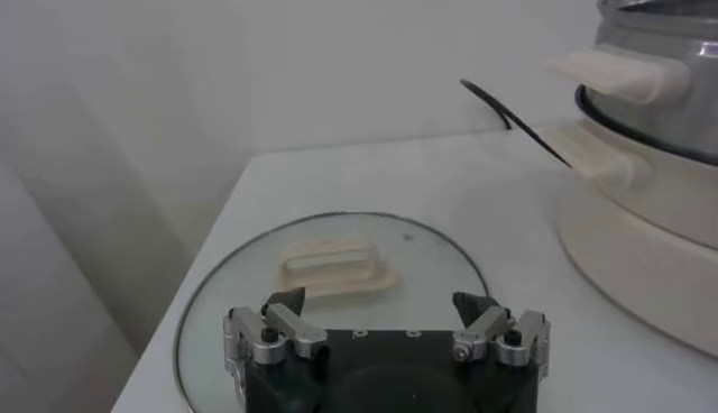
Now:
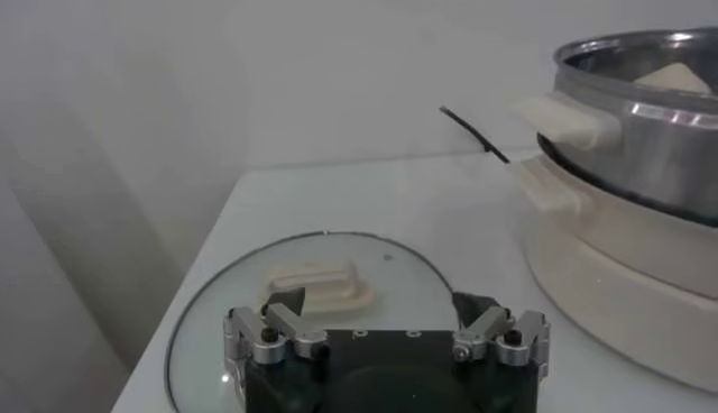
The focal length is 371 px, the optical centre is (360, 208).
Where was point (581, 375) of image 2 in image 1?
[630, 362]
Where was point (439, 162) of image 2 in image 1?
[457, 140]
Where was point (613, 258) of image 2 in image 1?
[668, 231]
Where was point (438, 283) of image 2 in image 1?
[464, 264]
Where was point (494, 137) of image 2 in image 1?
[516, 113]
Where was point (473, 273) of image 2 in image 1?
[502, 253]
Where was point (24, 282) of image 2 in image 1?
[31, 269]
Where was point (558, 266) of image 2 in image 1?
[599, 243]
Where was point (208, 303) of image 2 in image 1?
[217, 287]
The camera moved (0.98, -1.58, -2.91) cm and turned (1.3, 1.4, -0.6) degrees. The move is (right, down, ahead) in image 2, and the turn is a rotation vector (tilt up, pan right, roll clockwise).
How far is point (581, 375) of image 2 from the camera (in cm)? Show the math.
Match in image 1: (630, 362)
Lens distortion: small
With the camera's turn undone = (630, 362) rotated by (-1.3, -1.4, 0.6) degrees = (617, 372)
Parallax in x = 617 - 581 = 36 px
Pixels from centre = 617 - 360 = 257 px
Depth = (focal length · move right - pixels from centre · move ahead) / parallax = (371 · 0.98 - 257 · (-2.91)) / 36 = (363.58 - (-747.87)) / 36 = 1111.45 / 36 = 30.9 cm
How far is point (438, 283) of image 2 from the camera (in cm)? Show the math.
Match in image 1: (464, 264)
Lens distortion: small
With the camera's turn undone = (464, 264) rotated by (-1.3, -1.4, 0.6) degrees = (454, 273)
Parallax in x = 454 - 438 = 16 px
Pixels from centre = 454 - 360 = 94 px
Depth = (focal length · move right - pixels from centre · move ahead) / parallax = (371 · 0.98 - 94 · (-2.91)) / 16 = (363.58 - (-273.54)) / 16 = 637.12 / 16 = 39.8 cm
